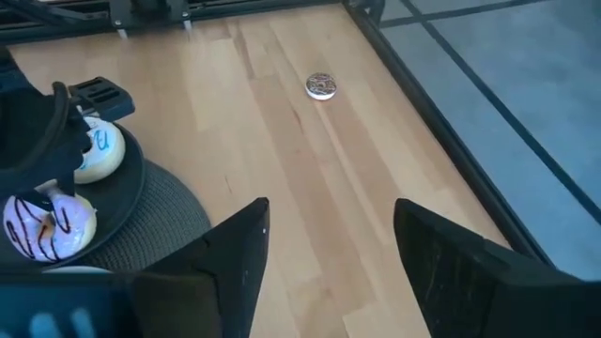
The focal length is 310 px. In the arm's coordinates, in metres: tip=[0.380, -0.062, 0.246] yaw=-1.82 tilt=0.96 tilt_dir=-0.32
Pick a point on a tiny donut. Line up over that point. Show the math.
Tiny donut: pixel (49, 235)
Where the gripper would land: (287, 320)
Gap right in the picture ≈ -0.241 m
Gap up in the picture ≈ 0.067 m
Picture right, in the arm's axes = (cos(yaw), sin(yaw)) = (cos(-1.82), sin(-1.82)) = (-0.247, -0.969)
Picture up, in the arm's axes = (-sin(yaw), cos(yaw)) = (0.969, -0.247)
Move = gap right · picture right + gap up · picture up = -0.241 · (-0.247, -0.969) + 0.067 · (0.969, -0.247) = (0.124, 0.217) m
Goal = tip + move = (0.380, -0.062) + (0.124, 0.217) = (0.504, 0.155) m
Length of the move = √(0.124² + 0.217²) = 0.250 m
Lined up before moving (within 0.02 m)? 0.250 ≥ 0.02, so no
